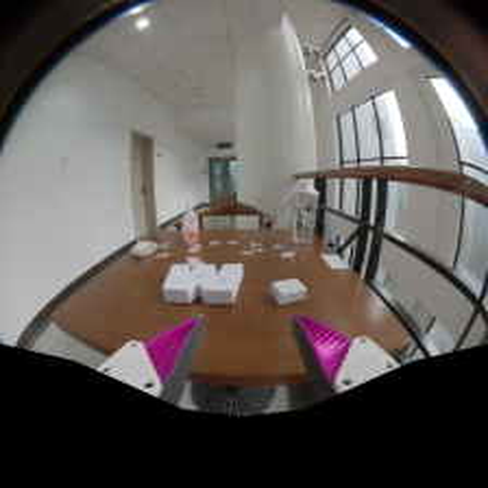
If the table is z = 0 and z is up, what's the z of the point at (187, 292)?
2.8 cm.

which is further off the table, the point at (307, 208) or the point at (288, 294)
The point at (307, 208).

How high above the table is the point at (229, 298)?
1.7 cm.

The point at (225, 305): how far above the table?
0.0 cm.

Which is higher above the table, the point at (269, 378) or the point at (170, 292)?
The point at (170, 292).

